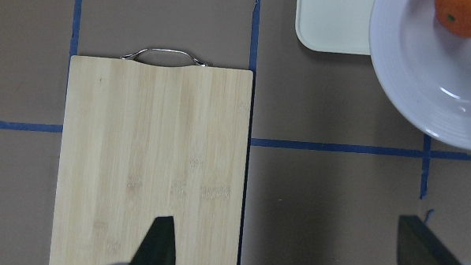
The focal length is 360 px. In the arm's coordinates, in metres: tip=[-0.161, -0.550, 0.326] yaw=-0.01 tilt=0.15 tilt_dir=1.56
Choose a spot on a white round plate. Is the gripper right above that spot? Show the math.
White round plate: pixel (442, 77)
Where the gripper would land: (264, 147)
Error right in the image: about 0.192 m
Error up in the image: about 0.083 m
Image right, in the arm's axes = (cos(yaw), sin(yaw)) = (cos(-0.01), sin(-0.01)) = (1.000, -0.010)
Image up, in the arm's axes = (-sin(yaw), cos(yaw)) = (0.010, 1.000)
Move = error right * image right + error up * image up = 0.192 * (1.000, -0.010) + 0.083 * (0.010, 1.000) = (0.193, 0.081) m
Goal = tip + move = (-0.161, -0.550) + (0.193, 0.081) = (0.032, -0.469) m
Length of the move = sqrt(0.193^2 + 0.081^2) = 0.209 m
Lined up (within 0.02 m)? 0.209 >= 0.02, so no
